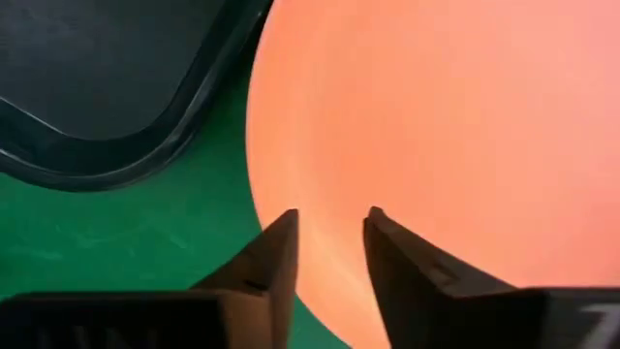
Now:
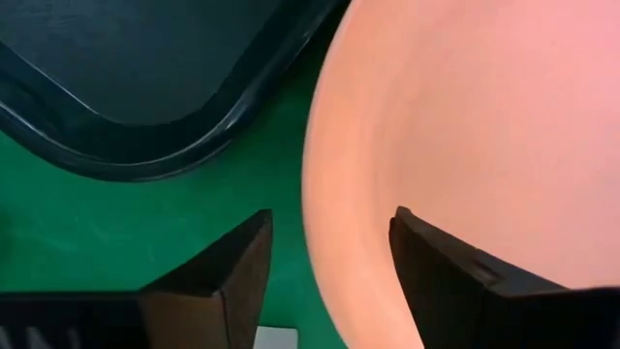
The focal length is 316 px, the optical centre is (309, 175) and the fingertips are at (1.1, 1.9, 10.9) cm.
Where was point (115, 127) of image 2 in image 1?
[84, 143]
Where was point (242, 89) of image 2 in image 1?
[194, 92]
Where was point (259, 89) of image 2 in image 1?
[210, 89]
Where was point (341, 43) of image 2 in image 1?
[266, 42]
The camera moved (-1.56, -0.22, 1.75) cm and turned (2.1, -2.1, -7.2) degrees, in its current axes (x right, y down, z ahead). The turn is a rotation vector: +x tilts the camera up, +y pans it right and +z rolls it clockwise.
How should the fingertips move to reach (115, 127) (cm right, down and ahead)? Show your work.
In image 1: (84, 143)
Lens distortion: small
Corrected for the turn = (84, 143) rotated by (-2.1, 2.1, 7.2) degrees = (107, 129)
Parallax in x = 107 - 115 = -8 px, too small to triangulate
Estimated depth ≈ 14.7 cm
Right of the camera = (x - centre x) × depth / focal length = (115 - 309) × 14.7 / 316 = -9.0 cm
Down from the camera = (y - centre y) × depth / focal length = (127 - 175) × 14.7 / 316 = -2.2 cm
From the fingertips = (right, down, depth) - fingertips = (-9.0, -2.2, 14.7) - (1.1, 1.9, 10.9) = (-10.1, -4.1, 3.8) cm
Is that point where the fingertips would close? no
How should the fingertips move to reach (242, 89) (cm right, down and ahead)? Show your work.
In image 1: (194, 92)
Lens distortion: small
Corrected for the turn = (194, 92) rotated by (-2.1, 2.1, 7.2) degrees = (218, 92)
Parallax in x = 218 - 242 = -24 px
Pixels from centre = 218 - 309 = -91 px
Depth = (focal length × move right - pixels from centre × move ahead) / parallax = (316 × (-1.56) - (-91) × 1.75) / (-24) = (-492.96 - (-159.25)) / (-24) = -333.71 / (-24) = 13.9 cm
Right of the camera = (x - centre x) × depth / focal length = (242 - 309) × 13.9 / 316 = -2.9 cm
Down from the camera = (y - centre y) × depth / focal length = (89 - 175) × 13.9 / 316 = -3.8 cm
From the fingertips = (right, down, depth) - fingertips = (-2.9, -3.8, 13.9) - (1.1, 1.9, 10.9) = (-4.0, -5.7, 3.0) cm
Is that point where the fingertips would close? no
